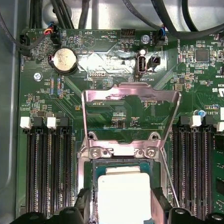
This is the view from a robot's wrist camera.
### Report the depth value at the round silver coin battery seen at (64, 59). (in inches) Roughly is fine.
7

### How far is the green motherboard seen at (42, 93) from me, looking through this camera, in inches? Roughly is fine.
7

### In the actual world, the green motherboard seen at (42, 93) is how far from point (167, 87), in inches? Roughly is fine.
4

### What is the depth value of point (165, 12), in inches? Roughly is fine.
5

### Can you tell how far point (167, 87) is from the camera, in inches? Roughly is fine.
7

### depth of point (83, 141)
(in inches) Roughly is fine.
7

